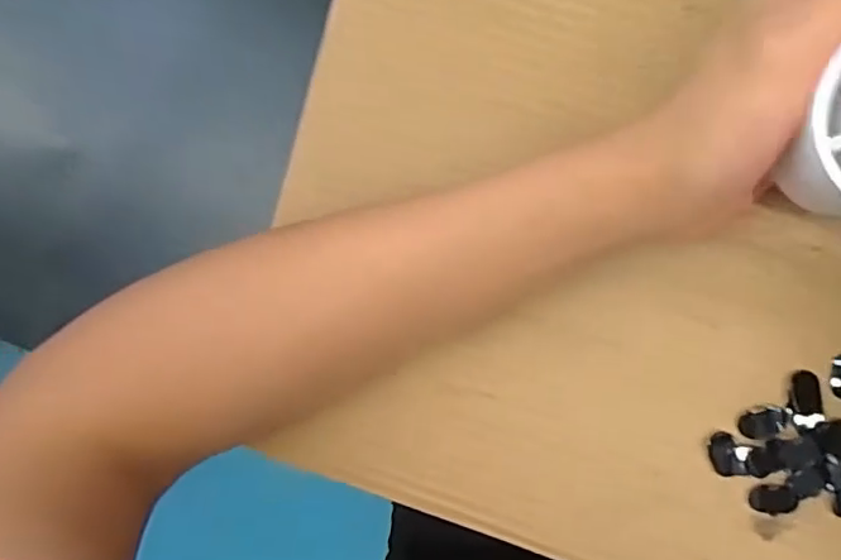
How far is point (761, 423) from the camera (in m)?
0.302
